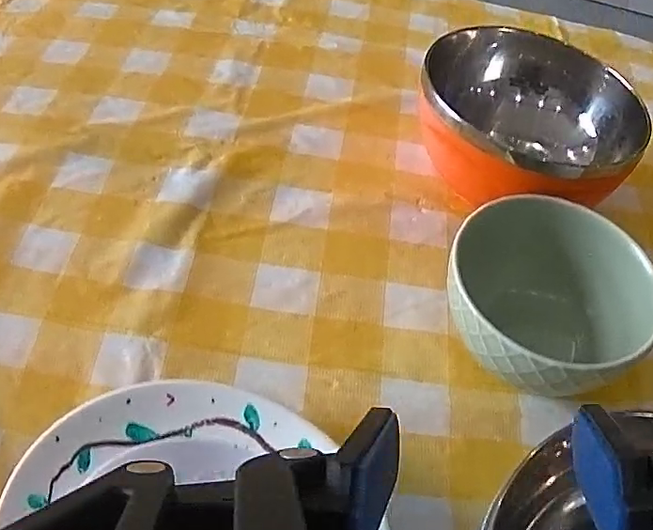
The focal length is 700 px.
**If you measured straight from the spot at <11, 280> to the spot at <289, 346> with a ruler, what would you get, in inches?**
5.4 inches

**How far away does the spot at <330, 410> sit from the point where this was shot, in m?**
0.285 metres

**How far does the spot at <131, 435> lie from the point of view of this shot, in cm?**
25.2 centimetres

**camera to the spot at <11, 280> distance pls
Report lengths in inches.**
12.2 inches

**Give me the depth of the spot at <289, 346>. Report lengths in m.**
0.305 metres

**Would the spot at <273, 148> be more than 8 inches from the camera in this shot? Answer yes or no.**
Yes

